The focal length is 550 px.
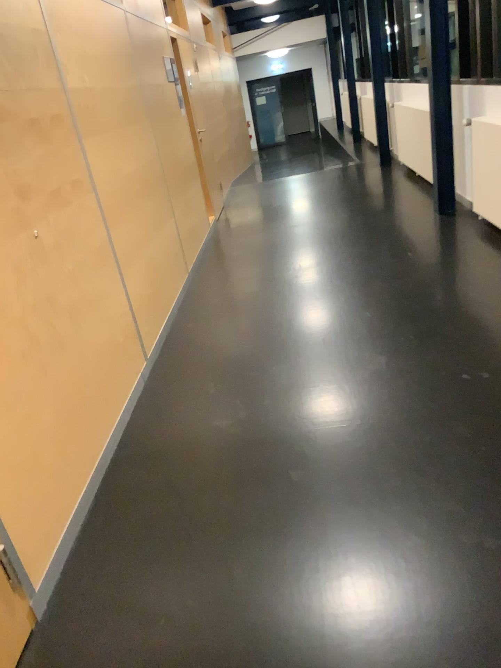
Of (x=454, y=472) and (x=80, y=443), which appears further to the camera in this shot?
(x=80, y=443)

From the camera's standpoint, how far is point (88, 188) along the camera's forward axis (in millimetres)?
2689

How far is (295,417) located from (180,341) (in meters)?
1.26

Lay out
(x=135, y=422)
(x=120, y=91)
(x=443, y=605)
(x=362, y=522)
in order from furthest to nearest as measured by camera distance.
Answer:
(x=120, y=91), (x=135, y=422), (x=362, y=522), (x=443, y=605)

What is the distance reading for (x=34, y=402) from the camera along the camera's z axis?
6.21ft

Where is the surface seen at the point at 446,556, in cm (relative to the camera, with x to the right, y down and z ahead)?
(59, 69, 167)

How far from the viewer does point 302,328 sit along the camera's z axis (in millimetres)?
3369

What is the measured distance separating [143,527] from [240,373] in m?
1.12

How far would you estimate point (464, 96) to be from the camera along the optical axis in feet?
14.7

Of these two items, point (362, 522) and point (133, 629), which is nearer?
point (133, 629)

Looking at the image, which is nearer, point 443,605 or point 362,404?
point 443,605

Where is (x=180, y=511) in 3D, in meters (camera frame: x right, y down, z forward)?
(-0.26, 0.70, 2.09)

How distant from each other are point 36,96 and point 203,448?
65.0 inches

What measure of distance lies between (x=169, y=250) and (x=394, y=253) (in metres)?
1.73

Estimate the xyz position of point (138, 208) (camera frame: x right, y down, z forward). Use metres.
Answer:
(-0.70, -0.75, 3.50)

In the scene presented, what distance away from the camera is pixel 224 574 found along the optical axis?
5.82 feet

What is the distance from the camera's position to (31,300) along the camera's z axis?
198 cm

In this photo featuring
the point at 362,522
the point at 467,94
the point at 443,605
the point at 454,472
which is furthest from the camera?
the point at 467,94

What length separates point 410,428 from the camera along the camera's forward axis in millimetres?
2279

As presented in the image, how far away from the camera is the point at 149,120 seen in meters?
4.16

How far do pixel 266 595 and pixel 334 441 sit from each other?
77cm

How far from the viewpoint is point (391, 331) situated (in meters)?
3.10

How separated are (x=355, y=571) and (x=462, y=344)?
1508mm
